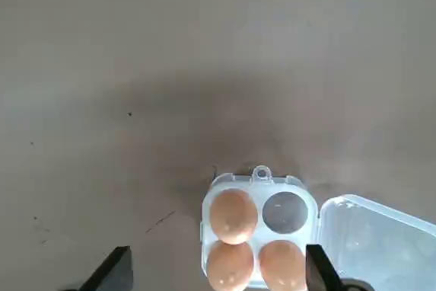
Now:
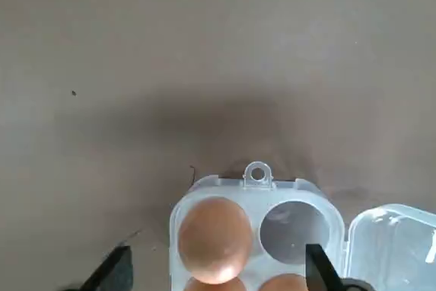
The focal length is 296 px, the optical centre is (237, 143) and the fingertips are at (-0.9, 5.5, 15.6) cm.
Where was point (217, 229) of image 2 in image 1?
[234, 210]
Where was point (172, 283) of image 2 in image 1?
[202, 246]
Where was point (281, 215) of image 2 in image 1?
[276, 201]
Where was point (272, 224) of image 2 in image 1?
[270, 206]
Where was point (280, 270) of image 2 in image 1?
[275, 237]
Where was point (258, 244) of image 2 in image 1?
[261, 220]
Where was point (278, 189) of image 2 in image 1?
[275, 183]
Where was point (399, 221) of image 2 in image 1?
[353, 206]
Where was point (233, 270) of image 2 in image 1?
[244, 237]
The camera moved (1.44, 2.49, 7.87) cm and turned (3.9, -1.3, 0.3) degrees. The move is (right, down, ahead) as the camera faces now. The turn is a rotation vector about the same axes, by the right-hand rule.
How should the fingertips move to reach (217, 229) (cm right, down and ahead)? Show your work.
Match in image 1: (234, 210)
Lens distortion: small
With the camera's turn undone = (234, 210) rotated by (-3.9, 1.3, -0.3) degrees = (241, 232)
Parallax in x = 241 - 217 = 24 px
Pixels from centre = 241 - 237 = 4 px
Depth = (focal length * move right - pixels from centre * move ahead) / parallax = (296 * 1.44 - 4 * 7.87) / 24 = (426.24 - 31.48) / 24 = 394.76 / 24 = 16.4 cm
Right of the camera = (x - centre x) * depth / focal length = (217 - 237) * 16.4 / 296 = -1.1 cm
Down from the camera = (y - centre y) * depth / focal length = (229 - 143) * 16.4 / 296 = 4.8 cm
Offset = (right, down, depth) - fingertips = (-1.1, 4.8, 16.4) - (-0.9, 5.5, 15.6) = (-0.2, -0.7, 0.8) cm
Between the fingers? maybe
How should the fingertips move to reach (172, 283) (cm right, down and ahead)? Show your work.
Match in image 1: (202, 246)
Lens distortion: small
With the camera's turn undone = (202, 246) rotated by (-3.9, 1.3, -0.3) degrees = (209, 269)
Parallax in x = 209 - 172 = 37 px
Pixels from centre = 209 - 237 = -28 px
Depth = (focal length * move right - pixels from centre * move ahead) / parallax = (296 * 1.44 - (-28) * 7.87) / 37 = (426.24 - (-220.36)) / 37 = 646.6 / 37 = 17.5 cm
Right of the camera = (x - centre x) * depth / focal length = (172 - 237) * 17.5 / 296 = -3.8 cm
Down from the camera = (y - centre y) * depth / focal length = (283 - 143) * 17.5 / 296 = 8.3 cm
Offset = (right, down, depth) - fingertips = (-3.8, 8.3, 17.5) - (-0.9, 5.5, 15.6) = (-2.9, 2.8, 1.9) cm
Between the fingers? no
